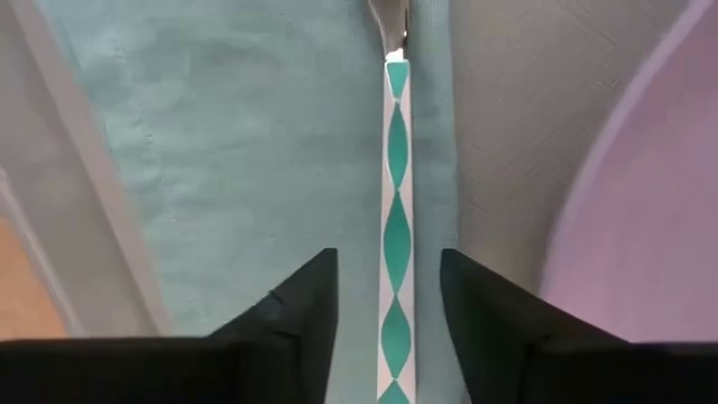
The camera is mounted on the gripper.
Question: Give me the depth of the folded teal napkin near (247, 145). Answer in a sentence.
Answer: The folded teal napkin near (247, 145) is at a depth of 12.5 cm.

Question: Check which of the surface at (101, 268) and the surface at (690, 154) is farther from the camera. Answer in a sentence.
Answer: In this photo, of the surface at (101, 268) and the surface at (690, 154), the more distant one is the surface at (101, 268).

Question: How far into the scene is the surface at (255, 368), counting from the camera? Answer in a sentence.
Answer: From where the picture was taken, the surface at (255, 368) is about 4.0 cm away.

Question: Tell me the distance from the viewpoint to the surface at (276, 297). Answer in a sentence.
Answer: Relative to the camera, the surface at (276, 297) sits at a depth of 7.2 cm.

Question: Tell me the distance from the viewpoint to the surface at (99, 336). Answer in a sentence.
Answer: The estimated depth of the surface at (99, 336) from the camera is 15.6 cm.

Question: ok so the surface at (653, 91) and the surface at (525, 236), which one is further away from the camera in this shot
Answer in a sentence.
Answer: In this photo, of the surface at (653, 91) and the surface at (525, 236), the more distant one is the surface at (525, 236).

